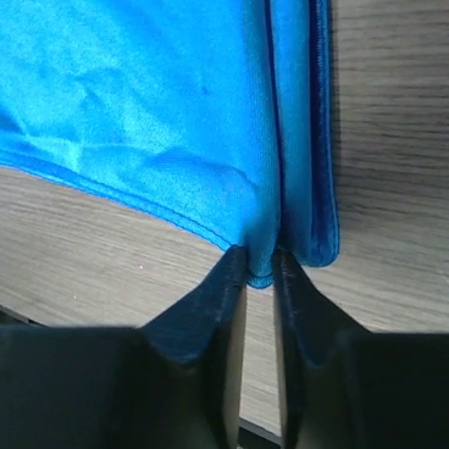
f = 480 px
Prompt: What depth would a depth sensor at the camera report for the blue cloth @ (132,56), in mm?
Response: 139 millimetres

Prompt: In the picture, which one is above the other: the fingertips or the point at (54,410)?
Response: The fingertips

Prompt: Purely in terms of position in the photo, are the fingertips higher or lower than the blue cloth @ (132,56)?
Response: Lower

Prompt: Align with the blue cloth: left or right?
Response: Left

